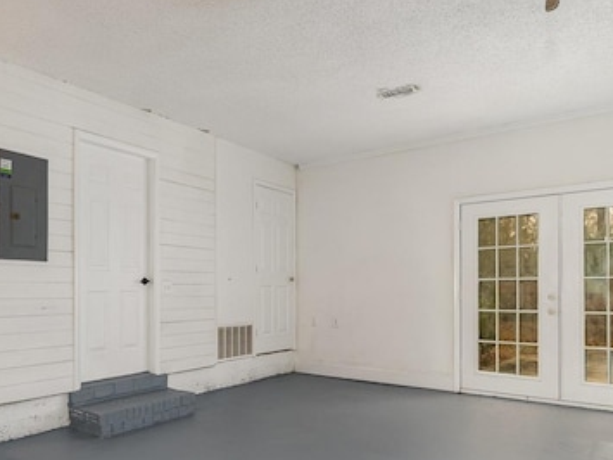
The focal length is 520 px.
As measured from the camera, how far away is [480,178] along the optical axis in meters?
5.81

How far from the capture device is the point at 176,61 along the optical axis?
383 cm

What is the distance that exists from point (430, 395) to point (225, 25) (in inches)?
161

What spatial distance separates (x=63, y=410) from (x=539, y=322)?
4.44 metres

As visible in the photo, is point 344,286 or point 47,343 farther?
point 344,286

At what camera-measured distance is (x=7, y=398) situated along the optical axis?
3.42m

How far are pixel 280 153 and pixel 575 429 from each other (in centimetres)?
403

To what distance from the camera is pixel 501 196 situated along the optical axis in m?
5.65

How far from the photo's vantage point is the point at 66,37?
336 centimetres

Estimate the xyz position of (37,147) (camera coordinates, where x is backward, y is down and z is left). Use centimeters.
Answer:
(-383, -63, 208)

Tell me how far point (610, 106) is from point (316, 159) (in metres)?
3.01

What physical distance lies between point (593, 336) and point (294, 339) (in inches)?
127

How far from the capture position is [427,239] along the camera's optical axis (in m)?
6.01

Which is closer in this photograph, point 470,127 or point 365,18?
point 365,18

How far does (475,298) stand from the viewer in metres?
5.73

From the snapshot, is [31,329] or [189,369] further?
[189,369]

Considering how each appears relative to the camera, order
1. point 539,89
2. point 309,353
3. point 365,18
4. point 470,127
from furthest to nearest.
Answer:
point 309,353 → point 470,127 → point 539,89 → point 365,18

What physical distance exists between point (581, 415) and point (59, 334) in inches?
175

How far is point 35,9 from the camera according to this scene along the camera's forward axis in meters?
3.01

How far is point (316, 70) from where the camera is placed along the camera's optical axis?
410cm

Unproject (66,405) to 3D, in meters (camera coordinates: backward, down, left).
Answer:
(-3.85, 1.39, 1.91)

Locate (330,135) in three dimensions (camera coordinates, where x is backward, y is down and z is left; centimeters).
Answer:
(-580, -99, -22)

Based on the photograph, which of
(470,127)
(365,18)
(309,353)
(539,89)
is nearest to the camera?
(365,18)
